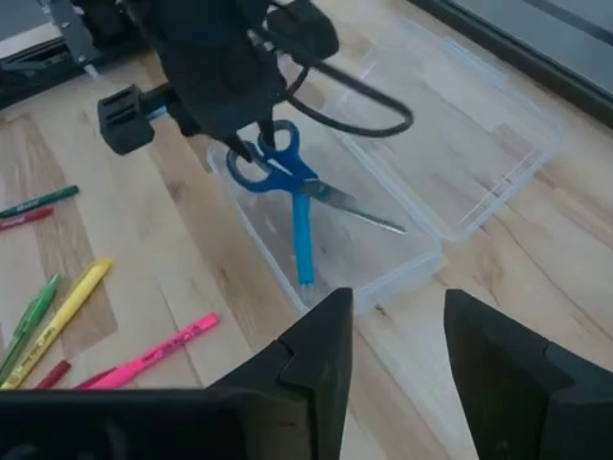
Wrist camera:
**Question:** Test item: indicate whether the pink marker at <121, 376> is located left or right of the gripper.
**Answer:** left

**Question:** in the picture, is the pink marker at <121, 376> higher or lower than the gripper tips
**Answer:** lower

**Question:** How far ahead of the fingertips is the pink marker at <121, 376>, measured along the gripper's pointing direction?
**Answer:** 6.5in

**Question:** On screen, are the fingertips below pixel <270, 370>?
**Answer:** no

